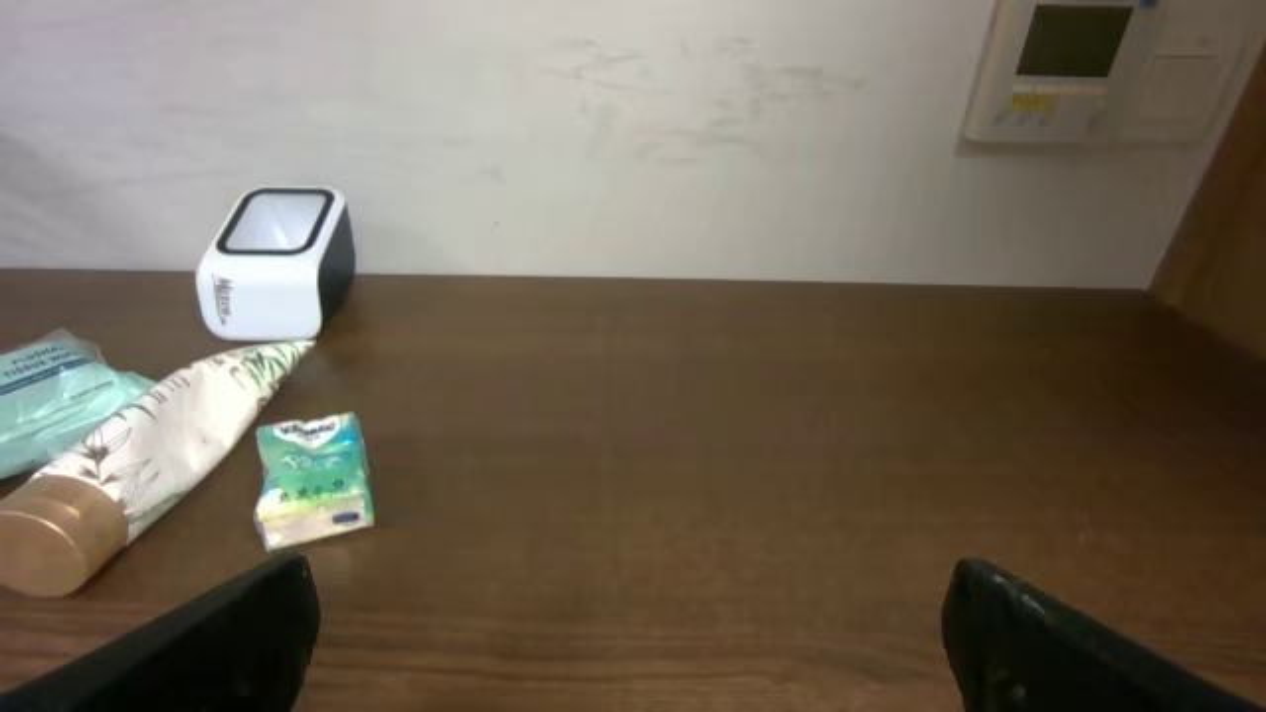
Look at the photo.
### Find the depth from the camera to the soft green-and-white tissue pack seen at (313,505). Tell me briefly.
Around 12.3 inches.

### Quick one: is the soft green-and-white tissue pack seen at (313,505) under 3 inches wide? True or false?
True

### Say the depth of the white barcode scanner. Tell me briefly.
18.8 inches or so.

